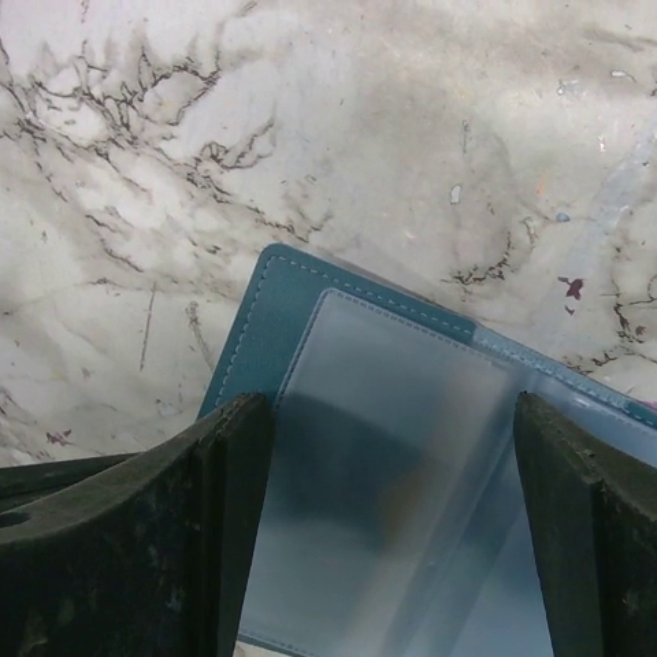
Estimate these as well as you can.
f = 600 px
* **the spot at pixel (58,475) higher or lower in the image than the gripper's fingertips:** lower
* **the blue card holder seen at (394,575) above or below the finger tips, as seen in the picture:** below
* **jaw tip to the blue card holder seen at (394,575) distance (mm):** 54
